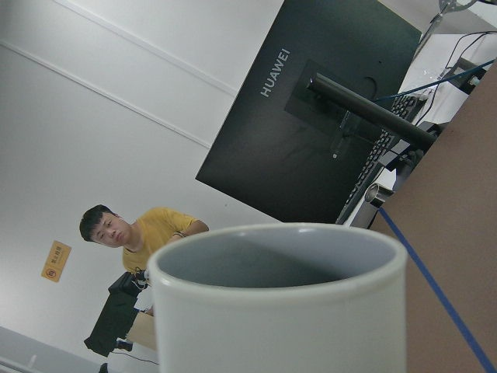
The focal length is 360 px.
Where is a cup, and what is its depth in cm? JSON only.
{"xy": [280, 297], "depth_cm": 10.2}
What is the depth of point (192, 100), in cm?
249.1
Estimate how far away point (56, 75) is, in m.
2.378
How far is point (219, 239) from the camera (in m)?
0.165
